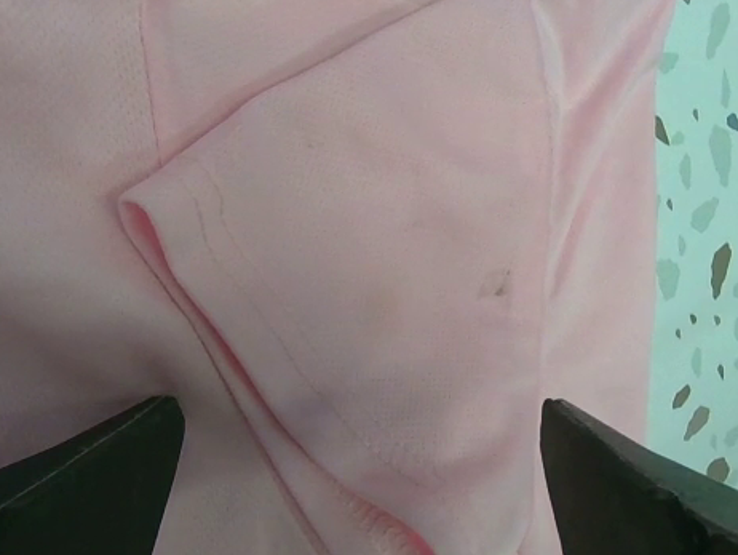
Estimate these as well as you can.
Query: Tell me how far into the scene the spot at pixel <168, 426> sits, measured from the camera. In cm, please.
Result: 14.1 centimeters from the camera.
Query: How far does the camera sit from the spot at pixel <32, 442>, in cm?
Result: 13.4 centimeters or so.
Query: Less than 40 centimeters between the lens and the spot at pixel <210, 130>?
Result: yes
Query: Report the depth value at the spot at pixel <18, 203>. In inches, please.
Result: 4.9 inches from the camera.
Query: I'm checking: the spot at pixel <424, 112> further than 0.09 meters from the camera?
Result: yes
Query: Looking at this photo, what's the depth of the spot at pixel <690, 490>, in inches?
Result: About 3.4 inches from the camera.
